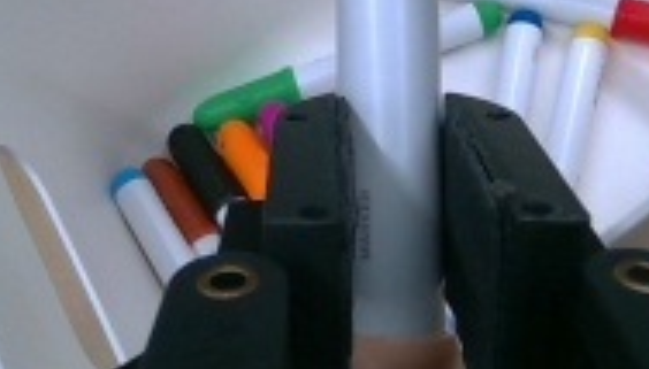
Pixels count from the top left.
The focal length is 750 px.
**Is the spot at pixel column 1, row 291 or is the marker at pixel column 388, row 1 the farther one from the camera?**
spot at pixel column 1, row 291

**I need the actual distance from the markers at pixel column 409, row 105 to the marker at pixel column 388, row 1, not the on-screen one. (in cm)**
1.4

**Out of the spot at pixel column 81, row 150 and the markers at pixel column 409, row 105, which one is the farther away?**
spot at pixel column 81, row 150

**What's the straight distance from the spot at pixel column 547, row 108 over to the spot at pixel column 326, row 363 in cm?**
23.4

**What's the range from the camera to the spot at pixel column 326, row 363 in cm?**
7.8

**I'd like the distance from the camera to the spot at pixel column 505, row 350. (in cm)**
7.7

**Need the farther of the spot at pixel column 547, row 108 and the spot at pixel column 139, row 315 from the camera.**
spot at pixel column 547, row 108

